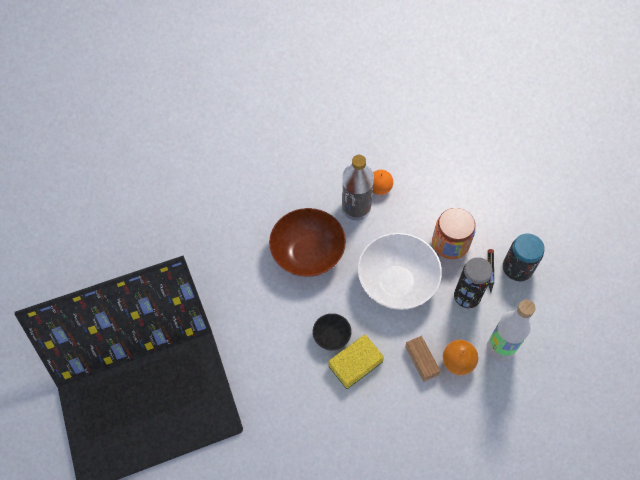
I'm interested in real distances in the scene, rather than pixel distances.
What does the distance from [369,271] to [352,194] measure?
0.176m

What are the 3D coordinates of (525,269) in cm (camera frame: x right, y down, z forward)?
(44.0, 6.3, 149.2)

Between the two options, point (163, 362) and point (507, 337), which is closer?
point (507, 337)

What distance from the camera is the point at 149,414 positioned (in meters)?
1.418

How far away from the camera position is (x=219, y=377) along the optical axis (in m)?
1.452

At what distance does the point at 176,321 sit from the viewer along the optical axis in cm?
145.4

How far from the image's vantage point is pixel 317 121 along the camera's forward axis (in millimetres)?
1768

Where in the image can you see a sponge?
(356, 361)

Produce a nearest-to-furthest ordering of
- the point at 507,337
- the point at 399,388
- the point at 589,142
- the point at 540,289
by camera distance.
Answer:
the point at 507,337 → the point at 399,388 → the point at 540,289 → the point at 589,142

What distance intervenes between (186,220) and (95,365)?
0.393 meters

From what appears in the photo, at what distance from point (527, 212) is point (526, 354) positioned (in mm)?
350

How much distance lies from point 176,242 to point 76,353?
1.117 feet

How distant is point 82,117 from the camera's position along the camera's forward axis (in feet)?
5.865

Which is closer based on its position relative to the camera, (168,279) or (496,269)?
(168,279)

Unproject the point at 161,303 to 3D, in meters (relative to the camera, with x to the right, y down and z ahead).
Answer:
(-0.323, 0.130, 1.420)

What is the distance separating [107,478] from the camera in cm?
136.2

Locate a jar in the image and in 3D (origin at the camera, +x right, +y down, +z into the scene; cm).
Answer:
(523,257), at (42.7, 3.7, 146.1)

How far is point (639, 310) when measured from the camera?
1.516 metres

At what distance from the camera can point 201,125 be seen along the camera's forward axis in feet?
5.803
